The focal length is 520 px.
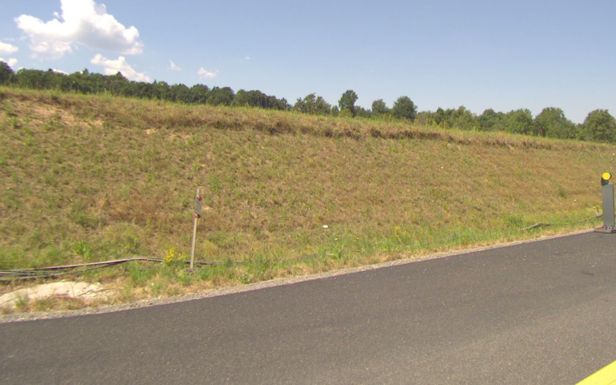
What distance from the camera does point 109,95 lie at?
13.2 metres

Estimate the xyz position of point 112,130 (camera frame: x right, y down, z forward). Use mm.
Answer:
(-4599, -1419, 12343)

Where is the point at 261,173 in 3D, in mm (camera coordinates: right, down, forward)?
(-1146, -466, 12977)

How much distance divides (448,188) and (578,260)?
7994 mm

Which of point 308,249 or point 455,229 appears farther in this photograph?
point 455,229

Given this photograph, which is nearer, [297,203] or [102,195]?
[102,195]

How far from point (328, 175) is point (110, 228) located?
6371 millimetres

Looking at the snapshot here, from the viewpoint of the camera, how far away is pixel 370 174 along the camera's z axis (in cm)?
1524

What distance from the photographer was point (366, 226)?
39.9ft

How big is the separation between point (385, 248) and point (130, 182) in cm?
543

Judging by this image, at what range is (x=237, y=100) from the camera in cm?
1624

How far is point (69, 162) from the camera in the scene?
35.5 ft

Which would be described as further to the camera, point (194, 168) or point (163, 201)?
point (194, 168)

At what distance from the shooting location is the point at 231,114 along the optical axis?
14904 millimetres

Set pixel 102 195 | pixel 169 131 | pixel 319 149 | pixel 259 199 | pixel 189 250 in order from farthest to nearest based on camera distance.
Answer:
pixel 319 149
pixel 169 131
pixel 259 199
pixel 102 195
pixel 189 250

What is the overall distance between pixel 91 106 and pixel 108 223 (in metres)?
4.24

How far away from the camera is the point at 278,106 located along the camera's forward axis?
17.9 metres

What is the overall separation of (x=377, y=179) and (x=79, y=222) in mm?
8372

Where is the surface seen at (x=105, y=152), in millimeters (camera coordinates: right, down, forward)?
(-4442, -862, 11525)

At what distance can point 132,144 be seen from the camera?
1217cm

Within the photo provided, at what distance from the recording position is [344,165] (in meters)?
15.1

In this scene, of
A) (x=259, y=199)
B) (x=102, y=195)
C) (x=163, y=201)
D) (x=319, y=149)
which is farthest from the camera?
(x=319, y=149)

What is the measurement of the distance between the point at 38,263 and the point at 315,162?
26.2 feet
